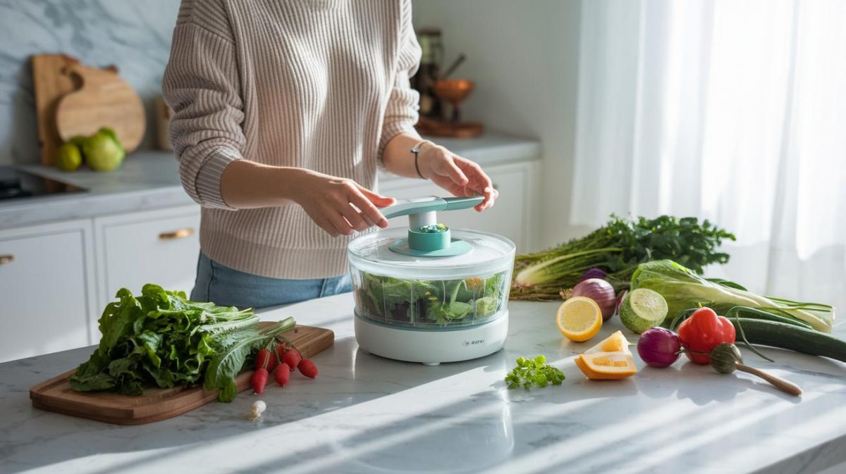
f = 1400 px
Estimate the distance that separates the clear plastic bowl at column 431, row 282 and the red radish bunch at column 280, row 368.
Options: 7cm | 4cm | 26cm | 14cm
26cm
Estimate the distance that separates the leafy greens at column 172, row 345 and the point at column 466, row 387.
Options: 43cm | 99cm | 29cm | 65cm
43cm
Estimate the distance that separates the point at column 277, row 279 and the point at column 378, row 140.
Options: 32cm | 18cm
32cm
Check whether the distance from the camera to the point at column 277, row 279 exceeds 480cm.
Options: Yes | No
No
Tell me if the leafy greens at column 172, row 345 is beyond 400cm from the camera.
Options: No | Yes
No
